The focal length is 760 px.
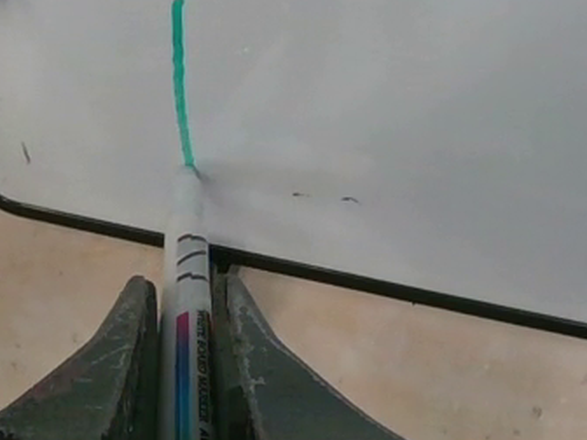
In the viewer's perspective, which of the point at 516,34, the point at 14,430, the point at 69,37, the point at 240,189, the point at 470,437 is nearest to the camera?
the point at 14,430

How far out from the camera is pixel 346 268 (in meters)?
0.213

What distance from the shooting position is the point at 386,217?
19.8 cm

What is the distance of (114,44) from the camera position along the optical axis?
180mm

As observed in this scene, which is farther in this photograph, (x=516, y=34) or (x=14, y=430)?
(x=516, y=34)

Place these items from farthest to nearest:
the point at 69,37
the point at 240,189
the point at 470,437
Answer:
the point at 470,437, the point at 240,189, the point at 69,37

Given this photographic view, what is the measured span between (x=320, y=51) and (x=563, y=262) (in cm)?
8.2

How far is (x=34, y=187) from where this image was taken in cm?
22.1

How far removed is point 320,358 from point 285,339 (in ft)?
0.040

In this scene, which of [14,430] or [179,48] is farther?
[179,48]

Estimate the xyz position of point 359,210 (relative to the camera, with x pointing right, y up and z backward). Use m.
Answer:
(0.016, 0.003, -0.199)

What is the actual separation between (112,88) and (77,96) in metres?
0.011

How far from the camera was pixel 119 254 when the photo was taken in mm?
245

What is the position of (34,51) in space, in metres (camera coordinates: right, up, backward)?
(-0.067, 0.043, -0.187)

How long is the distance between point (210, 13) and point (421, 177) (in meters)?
0.064

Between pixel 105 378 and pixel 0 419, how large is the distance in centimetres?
1.5

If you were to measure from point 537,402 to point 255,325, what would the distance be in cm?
14.9

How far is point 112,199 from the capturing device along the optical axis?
217 mm

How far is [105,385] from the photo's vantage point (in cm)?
8.8

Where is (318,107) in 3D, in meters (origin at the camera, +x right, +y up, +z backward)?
(0.006, 0.027, -0.180)

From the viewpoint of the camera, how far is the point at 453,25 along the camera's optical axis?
159 mm

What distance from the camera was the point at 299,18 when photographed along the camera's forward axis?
0.542 feet

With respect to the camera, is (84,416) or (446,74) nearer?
(84,416)
